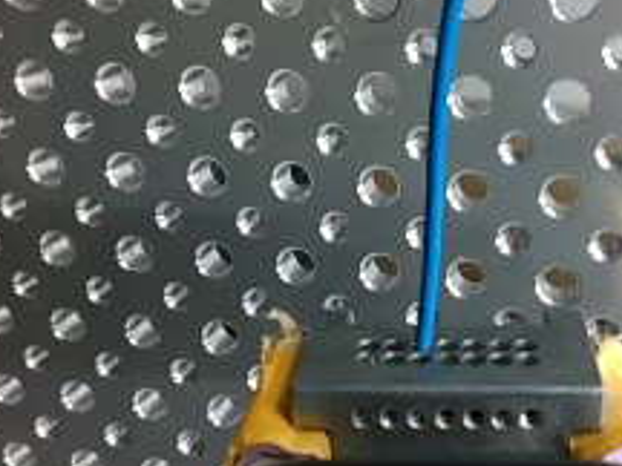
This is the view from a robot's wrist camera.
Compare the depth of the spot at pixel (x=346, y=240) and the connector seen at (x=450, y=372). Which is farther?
the spot at pixel (x=346, y=240)
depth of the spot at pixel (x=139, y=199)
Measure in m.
0.21m
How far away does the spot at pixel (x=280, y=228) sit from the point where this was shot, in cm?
20cm
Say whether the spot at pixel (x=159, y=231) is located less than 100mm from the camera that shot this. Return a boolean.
false
